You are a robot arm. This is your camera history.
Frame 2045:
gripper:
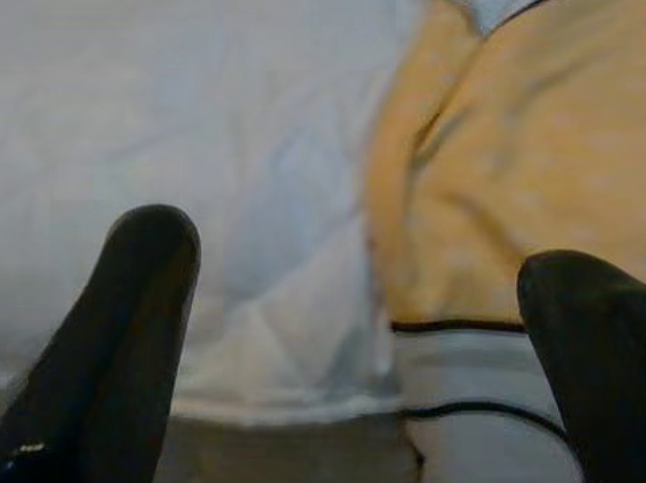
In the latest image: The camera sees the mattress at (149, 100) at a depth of 34 cm.
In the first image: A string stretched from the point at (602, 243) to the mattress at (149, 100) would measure 27 cm.
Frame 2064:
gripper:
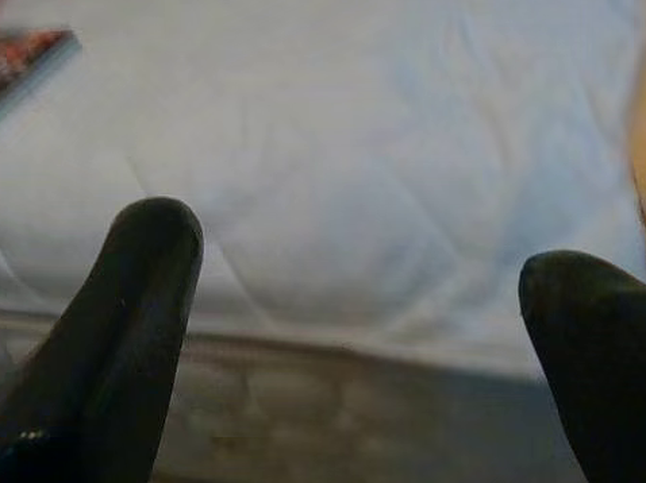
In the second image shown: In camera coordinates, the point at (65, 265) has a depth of 38 cm.
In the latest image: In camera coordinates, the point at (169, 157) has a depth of 38 cm.
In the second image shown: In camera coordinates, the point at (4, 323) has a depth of 42 cm.
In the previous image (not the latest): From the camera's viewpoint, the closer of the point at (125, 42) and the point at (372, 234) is the point at (372, 234).
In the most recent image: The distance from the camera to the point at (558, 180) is 30 cm.
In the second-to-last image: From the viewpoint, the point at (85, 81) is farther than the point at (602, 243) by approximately 13 cm.
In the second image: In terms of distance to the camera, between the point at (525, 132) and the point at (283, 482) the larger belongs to the point at (283, 482).
